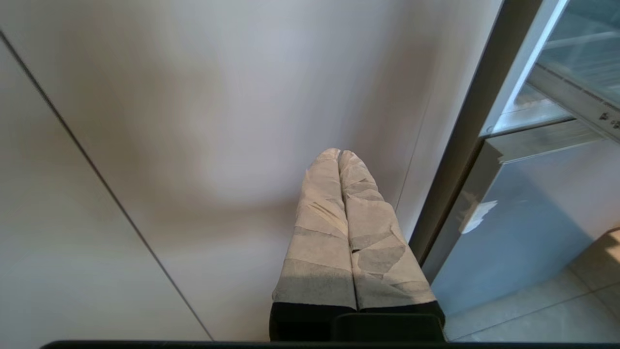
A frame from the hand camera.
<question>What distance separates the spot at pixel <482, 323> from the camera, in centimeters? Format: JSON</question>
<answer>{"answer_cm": 110.5}</answer>
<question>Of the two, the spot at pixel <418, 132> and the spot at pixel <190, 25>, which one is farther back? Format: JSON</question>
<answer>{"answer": "spot at pixel <418, 132>"}</answer>
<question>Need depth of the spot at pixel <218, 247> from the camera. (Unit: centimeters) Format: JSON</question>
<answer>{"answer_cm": 56.6}</answer>
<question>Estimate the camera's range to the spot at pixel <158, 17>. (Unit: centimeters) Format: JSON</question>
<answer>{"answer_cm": 29.0}</answer>
